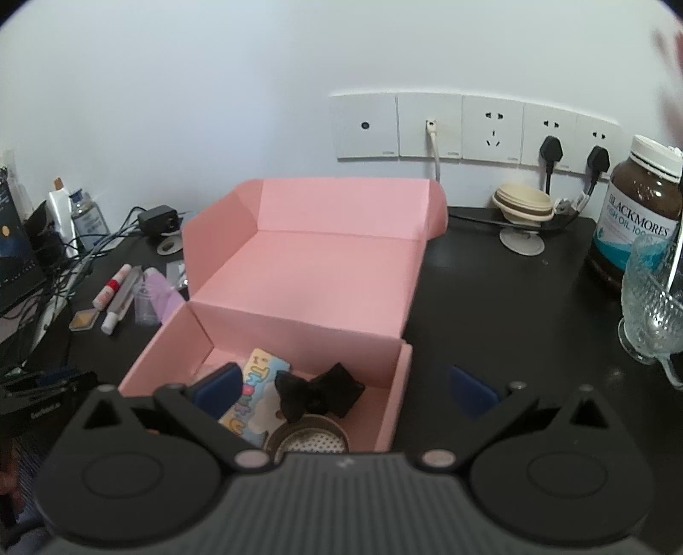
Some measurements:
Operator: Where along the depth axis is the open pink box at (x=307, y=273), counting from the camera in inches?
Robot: 9.4 in.
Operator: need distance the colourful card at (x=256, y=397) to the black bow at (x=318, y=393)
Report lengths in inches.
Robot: 1.7 in.
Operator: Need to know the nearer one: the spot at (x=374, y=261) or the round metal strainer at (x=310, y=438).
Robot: The round metal strainer at (x=310, y=438).
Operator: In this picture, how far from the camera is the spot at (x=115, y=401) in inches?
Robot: 2.7 in.
